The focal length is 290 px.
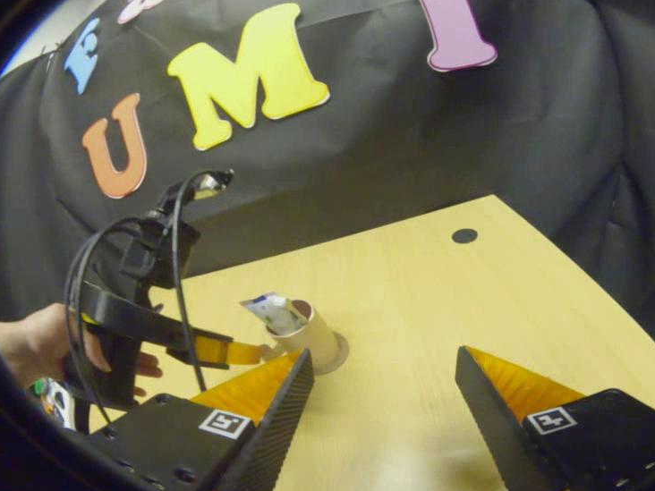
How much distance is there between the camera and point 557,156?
54.6 centimetres

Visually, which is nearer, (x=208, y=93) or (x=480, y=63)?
(x=480, y=63)

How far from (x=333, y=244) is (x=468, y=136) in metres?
0.437

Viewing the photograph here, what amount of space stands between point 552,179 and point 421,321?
1.861ft

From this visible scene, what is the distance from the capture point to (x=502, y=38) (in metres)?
0.418

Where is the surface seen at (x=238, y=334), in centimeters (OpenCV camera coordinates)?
(-18.6, 19.8, 55.3)

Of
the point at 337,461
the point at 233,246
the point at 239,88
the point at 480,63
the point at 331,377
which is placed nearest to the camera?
the point at 337,461

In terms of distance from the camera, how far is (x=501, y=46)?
1.414 ft

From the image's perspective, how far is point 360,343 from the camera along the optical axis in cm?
43.3

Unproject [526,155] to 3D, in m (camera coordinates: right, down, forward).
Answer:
(0.472, -0.258, 0.565)

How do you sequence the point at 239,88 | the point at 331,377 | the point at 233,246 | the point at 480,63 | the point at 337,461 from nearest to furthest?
the point at 337,461 → the point at 331,377 → the point at 480,63 → the point at 239,88 → the point at 233,246

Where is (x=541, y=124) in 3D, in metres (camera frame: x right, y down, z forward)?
(0.498, -0.341, 0.514)

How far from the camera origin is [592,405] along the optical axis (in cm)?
5.4

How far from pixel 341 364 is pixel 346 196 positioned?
429 millimetres

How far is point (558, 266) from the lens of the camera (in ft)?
1.281

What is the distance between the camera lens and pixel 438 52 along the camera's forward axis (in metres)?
0.472

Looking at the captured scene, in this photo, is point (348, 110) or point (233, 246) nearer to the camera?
point (348, 110)

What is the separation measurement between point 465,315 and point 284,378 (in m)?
0.363

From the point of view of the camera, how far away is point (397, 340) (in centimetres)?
41.1

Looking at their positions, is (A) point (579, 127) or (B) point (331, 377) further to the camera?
(A) point (579, 127)

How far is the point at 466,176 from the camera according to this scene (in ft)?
2.039

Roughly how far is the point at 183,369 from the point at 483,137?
2.856 feet

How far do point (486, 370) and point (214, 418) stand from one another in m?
0.117
